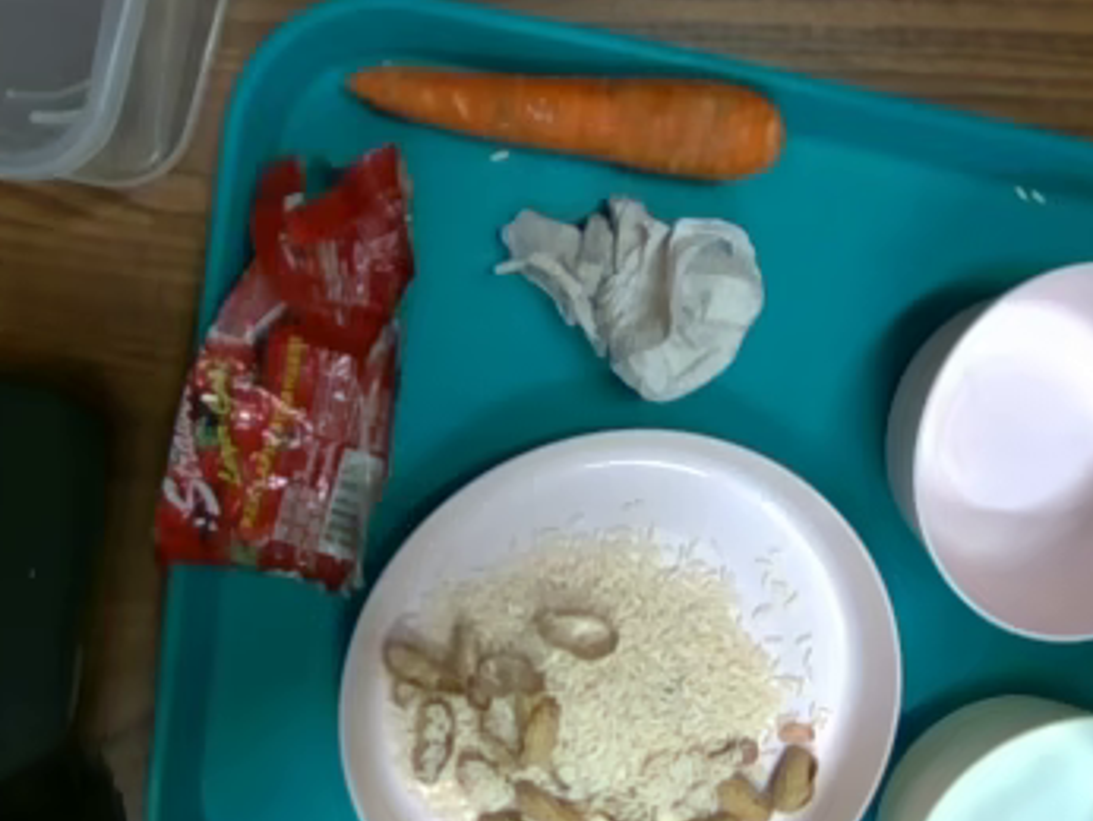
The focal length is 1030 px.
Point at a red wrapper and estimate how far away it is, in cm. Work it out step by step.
Position in the image: (282, 421)
Edge pixels: (258, 567), (326, 194)
Apparent span = √((326 - 258)² + (567 - 194)²) = 379 px
True span ≈ 11.1 cm
Depth = focal length × true span / apparent span = 1030 × 11.1 / 379 = 30.2 cm
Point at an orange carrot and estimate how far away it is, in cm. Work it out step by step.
Position in the image: (690, 127)
Edge pixels: (388, 112), (782, 134)
Apparent span = √((782 - 388)² + (134 - 112)²) = 395 px
True span ≈ 11.7 cm
Depth = focal length × true span / apparent span = 1030 × 11.7 / 395 = 30.5 cm
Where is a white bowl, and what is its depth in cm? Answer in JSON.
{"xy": [1069, 449], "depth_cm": 36.5}
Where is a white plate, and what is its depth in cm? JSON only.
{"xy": [668, 484], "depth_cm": 33.6}
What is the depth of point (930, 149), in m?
0.339
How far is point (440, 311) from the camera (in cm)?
32.4
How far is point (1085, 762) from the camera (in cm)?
37.7
